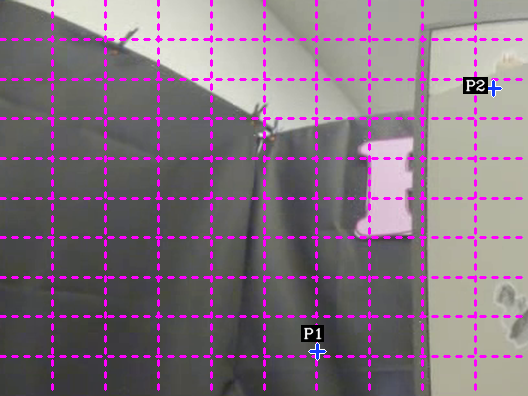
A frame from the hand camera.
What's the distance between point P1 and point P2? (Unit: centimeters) 86.9
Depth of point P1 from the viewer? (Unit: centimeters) 102.0
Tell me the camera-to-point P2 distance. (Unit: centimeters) 41.0
